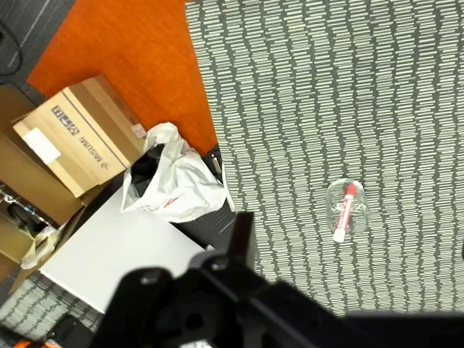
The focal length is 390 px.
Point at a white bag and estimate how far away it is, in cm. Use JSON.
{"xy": [184, 195], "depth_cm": 125.9}
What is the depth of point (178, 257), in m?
1.336
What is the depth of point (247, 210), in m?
0.803
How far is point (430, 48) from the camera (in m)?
0.648
